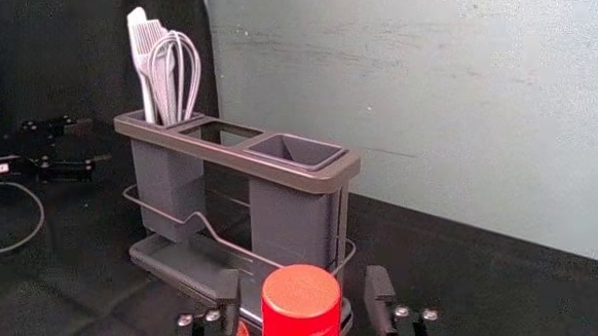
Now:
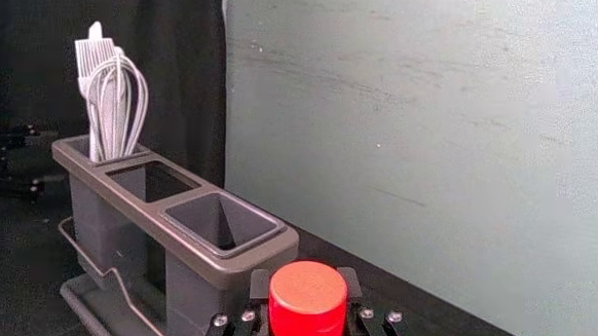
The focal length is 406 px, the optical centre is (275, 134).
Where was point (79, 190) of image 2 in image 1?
[145, 156]
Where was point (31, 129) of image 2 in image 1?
[67, 119]
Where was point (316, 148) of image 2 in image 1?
[310, 119]
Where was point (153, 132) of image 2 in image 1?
hidden
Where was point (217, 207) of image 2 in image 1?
[280, 147]
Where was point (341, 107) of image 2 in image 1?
[330, 77]
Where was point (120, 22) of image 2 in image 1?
[109, 17]
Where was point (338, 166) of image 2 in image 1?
[333, 133]
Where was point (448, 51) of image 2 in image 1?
[424, 14]
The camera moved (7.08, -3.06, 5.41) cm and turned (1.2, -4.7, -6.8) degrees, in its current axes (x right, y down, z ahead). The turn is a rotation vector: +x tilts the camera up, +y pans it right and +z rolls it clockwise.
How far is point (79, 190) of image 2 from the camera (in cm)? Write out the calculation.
Match in image 1: (145, 156)
Lens distortion: small
Without the rotation = (145, 156) rotated by (-1.2, 4.7, 6.8) degrees = (179, 151)
Disparity in x = 179 − 79 = 100 px
Pixels from centre = 179 − 275 = -96 px
Depth = (focal length × move right − pixels from centre × move ahead) / disparity = (406 × 7.08 − (-96) × 5.41) / 100 = (2874.48 − (-519.36)) / 100 = 3393.84 / 100 = 33.9 cm
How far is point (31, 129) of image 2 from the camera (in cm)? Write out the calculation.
Match in image 1: (67, 119)
Lens distortion: small
Without the rotation = (67, 119) rotated by (-1.2, 4.7, 6.8) degrees = (110, 106)
Disparity in x = 110 − 31 = 79 px
Pixels from centre = 110 − 275 = -165 px
Depth = (focal length × move right − pixels from centre × move ahead) / disparity = (406 × 7.08 − (-165) × 5.41) / 79 = (2874.48 − (-892.65)) / 79 = 3767.13 / 79 = 47.7 cm
